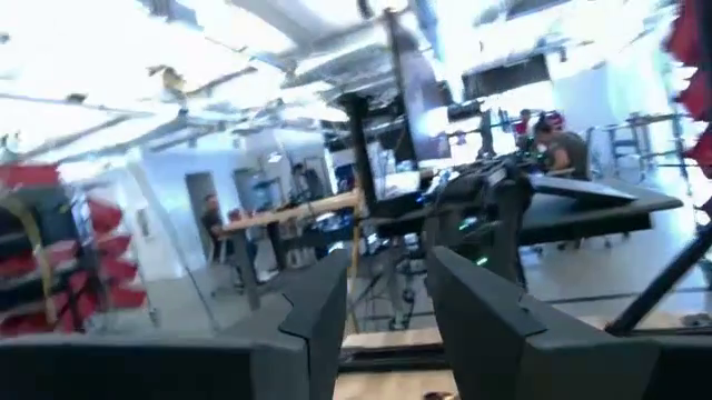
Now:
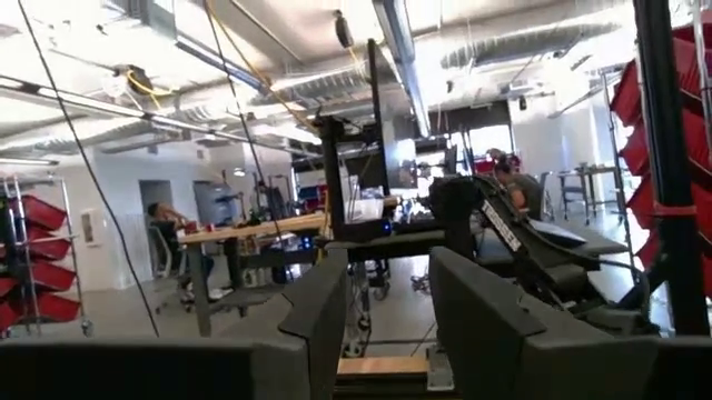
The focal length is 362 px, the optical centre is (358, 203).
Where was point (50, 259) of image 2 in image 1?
[114, 254]
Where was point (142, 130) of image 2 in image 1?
[180, 126]
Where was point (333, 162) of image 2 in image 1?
[360, 140]
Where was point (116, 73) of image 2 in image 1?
[150, 74]
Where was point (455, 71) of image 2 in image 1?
[486, 29]
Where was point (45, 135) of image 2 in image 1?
[95, 140]
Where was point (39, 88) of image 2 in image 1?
[84, 99]
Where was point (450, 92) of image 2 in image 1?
[481, 53]
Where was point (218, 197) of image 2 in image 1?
[257, 183]
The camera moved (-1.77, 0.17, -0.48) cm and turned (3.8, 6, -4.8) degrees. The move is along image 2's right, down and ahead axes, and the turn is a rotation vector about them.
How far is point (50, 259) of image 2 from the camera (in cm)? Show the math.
Same point in image 1: (114, 254)
Lens distortion: small
Corrected for the turn = (114, 254) rotated by (-3.8, -6, 4.8) degrees = (47, 260)
Parallax in x = 47 - 50 = -3 px, too small to triangulate
Depth by eye ≈ 344.7 cm
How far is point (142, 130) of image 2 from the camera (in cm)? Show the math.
Same point in image 1: (180, 126)
Lens distortion: small
Corrected for the turn = (180, 126) rotated by (-3.8, -6, 4.8) degrees = (140, 130)
Parallax in x = 140 - 142 = -2 px, too small to triangulate
Depth by eye ≈ 514.1 cm
